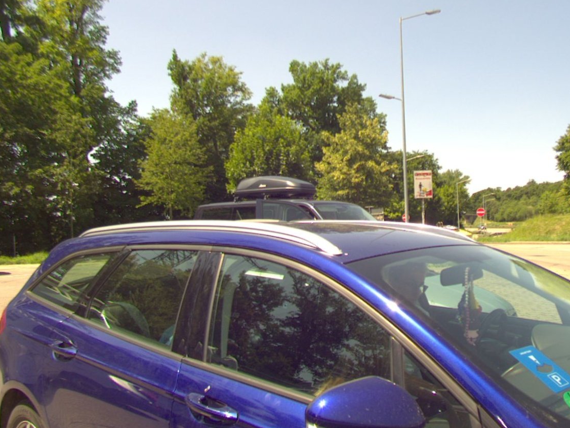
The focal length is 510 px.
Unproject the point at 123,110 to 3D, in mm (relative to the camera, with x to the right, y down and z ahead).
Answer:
(-13591, -8559, 44914)

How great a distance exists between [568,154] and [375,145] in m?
30.6

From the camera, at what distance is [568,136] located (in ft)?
154

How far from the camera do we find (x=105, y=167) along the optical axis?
128 feet

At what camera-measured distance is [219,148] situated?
5263cm

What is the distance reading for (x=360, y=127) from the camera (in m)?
24.8

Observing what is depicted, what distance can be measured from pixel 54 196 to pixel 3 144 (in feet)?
11.8

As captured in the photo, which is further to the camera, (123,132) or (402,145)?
(123,132)

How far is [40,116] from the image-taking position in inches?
1140

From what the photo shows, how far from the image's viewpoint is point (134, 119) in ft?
147

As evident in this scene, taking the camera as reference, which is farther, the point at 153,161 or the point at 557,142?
the point at 557,142

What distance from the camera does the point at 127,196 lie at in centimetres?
3951

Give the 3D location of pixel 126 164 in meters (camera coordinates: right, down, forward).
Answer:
(-11.37, -3.48, 38.16)

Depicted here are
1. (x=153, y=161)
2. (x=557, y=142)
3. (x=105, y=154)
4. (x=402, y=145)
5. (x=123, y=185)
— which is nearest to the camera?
(x=402, y=145)

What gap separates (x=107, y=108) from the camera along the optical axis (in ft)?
125

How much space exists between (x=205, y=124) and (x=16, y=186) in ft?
66.5

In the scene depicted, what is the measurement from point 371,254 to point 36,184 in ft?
88.4

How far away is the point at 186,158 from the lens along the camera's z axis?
110 ft

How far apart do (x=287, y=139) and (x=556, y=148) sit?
1147 inches

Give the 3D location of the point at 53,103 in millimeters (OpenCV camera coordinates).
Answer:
(-13512, -6284, 31411)

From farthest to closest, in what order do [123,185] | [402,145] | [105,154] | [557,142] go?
1. [557,142]
2. [123,185]
3. [105,154]
4. [402,145]

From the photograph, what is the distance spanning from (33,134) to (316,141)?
4313 cm

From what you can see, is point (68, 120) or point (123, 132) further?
point (123, 132)
